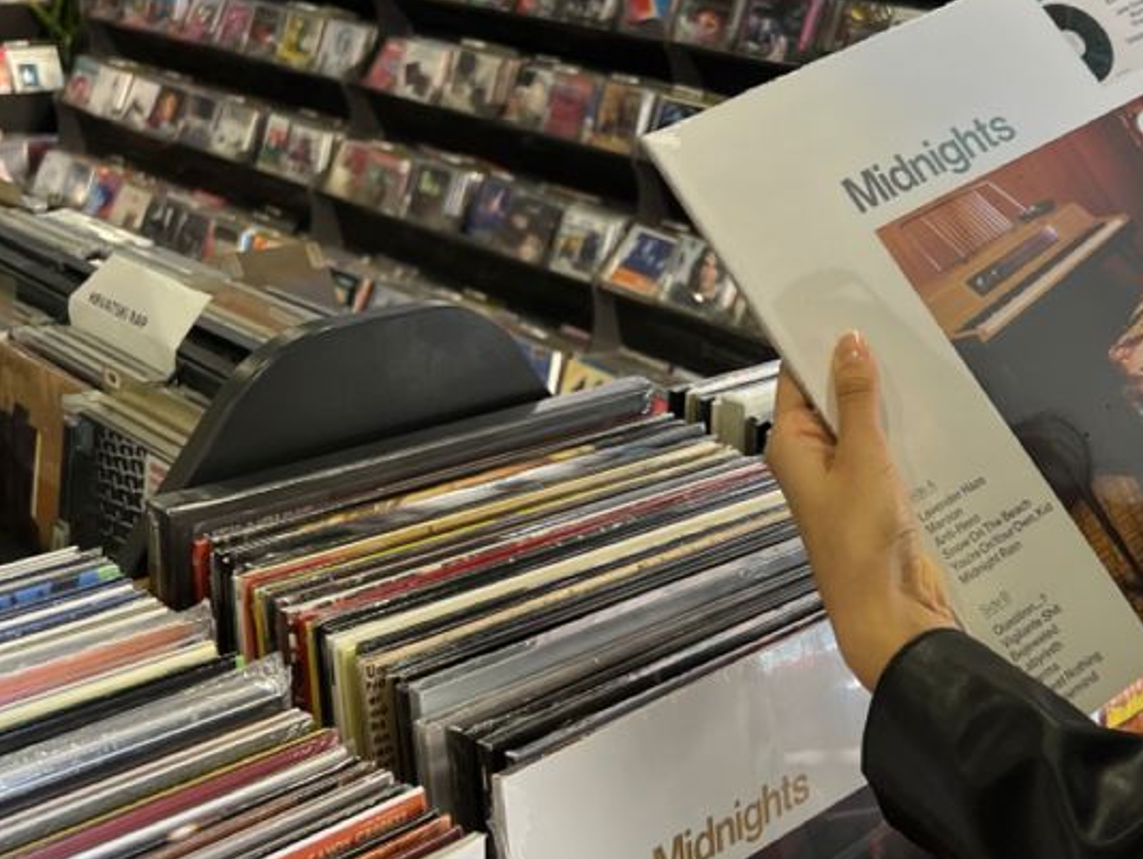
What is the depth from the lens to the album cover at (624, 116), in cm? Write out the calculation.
Opposite edges: (629, 82), (615, 150)
Actual size parallel to the image plane ≈ 17.5 cm
Size in the image = √((629 - 615)² + (150 - 82)²) = 69 px
Focal length ≈ 1510 px
Depth = focal length · actual size / size in the image = 1510 · 17.5 / 69 = 383.0 cm
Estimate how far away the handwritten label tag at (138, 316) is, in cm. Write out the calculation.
Opposite edges: (81, 284), (185, 339)
Actual size parallel to the image plane ≈ 9.6 cm
Size in the image = √((185 - 81)² + (339 - 284)²) = 118 px
Depth = focal length · actual size / size in the image = 1510 · 9.6 / 118 = 122.8 cm
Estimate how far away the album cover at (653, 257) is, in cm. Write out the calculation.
Opposite edges: (620, 241), (693, 262)
Actual size parallel to the image plane ≈ 19.1 cm
Size in the image = √((693 - 620)² + (262 - 241)²) = 76 px
Depth = focal length · actual size / size in the image = 1510 · 19.1 / 76 = 379.5 cm
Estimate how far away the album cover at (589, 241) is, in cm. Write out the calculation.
Opposite edges: (599, 208), (571, 278)
Actual size parallel to the image plane ≈ 19.6 cm
Size in the image = √((599 - 571)² + (278 - 208)²) = 75 px
Depth = focal length · actual size / size in the image = 1510 · 19.6 / 75 = 394.6 cm
